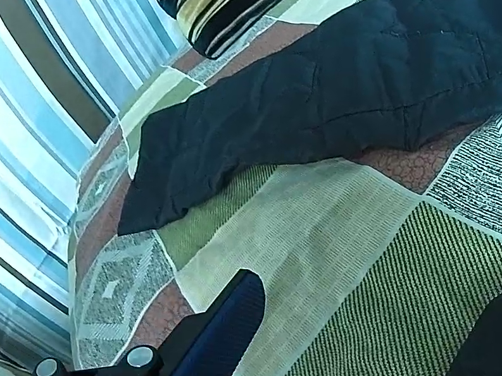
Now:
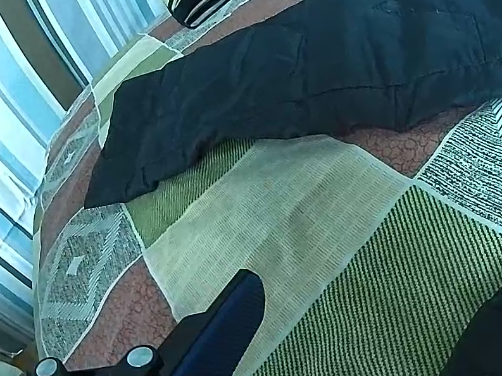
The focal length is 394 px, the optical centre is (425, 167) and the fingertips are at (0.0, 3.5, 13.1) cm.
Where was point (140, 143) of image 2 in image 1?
[168, 173]
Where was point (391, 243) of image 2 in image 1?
[402, 256]
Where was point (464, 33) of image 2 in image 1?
[468, 51]
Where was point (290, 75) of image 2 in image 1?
[306, 102]
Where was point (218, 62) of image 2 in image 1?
[238, 93]
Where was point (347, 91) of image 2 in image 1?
[359, 115]
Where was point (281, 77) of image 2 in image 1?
[298, 104]
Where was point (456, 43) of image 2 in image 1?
[460, 61]
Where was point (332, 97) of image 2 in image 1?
[346, 121]
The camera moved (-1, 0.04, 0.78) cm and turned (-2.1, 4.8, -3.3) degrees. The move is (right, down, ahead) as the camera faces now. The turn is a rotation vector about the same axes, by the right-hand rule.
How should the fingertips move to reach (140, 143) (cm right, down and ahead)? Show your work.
In image 1: (168, 173)
Lens distortion: too large to triangulate
Depth ≈ 20.5 cm
Right of the camera ≈ -18.4 cm
Down from the camera ≈ -1.5 cm
Offset = (right, down, depth) − fingertips = (-18.4, -1.5, 20.5) − (0.0, 3.5, 13.1) = (-18.4, -5.0, 7.4) cm
Is that point where the fingertips would close? no
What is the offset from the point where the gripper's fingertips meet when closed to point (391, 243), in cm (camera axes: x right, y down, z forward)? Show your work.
In image 1: (402, 256)
Lens distortion: small
Corrected for the turn = (402, 256) rotated by (2.1, -4.8, 3.3) degrees = (364, 239)
Parallax in x = 364 − 391 = -27 px
Pixels from centre = 364 − 425 = -61 px
Depth = (focal length × move right − pixels from centre × move ahead) / parallax = (394 × (-1) − (-61) × 0.78) / (-27) = (-394 − (-47.58)) / (-27) = -346.42 / (-27) = 12.8 cm
Right of the camera = (x − centre x) × depth / focal length = (391 − 425) × 12.8 / 394 = -1.1 cm
Down from the camera = (y − centre y) × depth / focal length = (243 − 167) × 12.8 / 394 = 2.5 cm
Offset = (right, down, depth) − fingertips = (-1.1, 2.5, 12.8) − (0.0, 3.5, 13.1) = (-1.1, -1.0, -0.3) cm
Is that point where the fingertips would close? yes
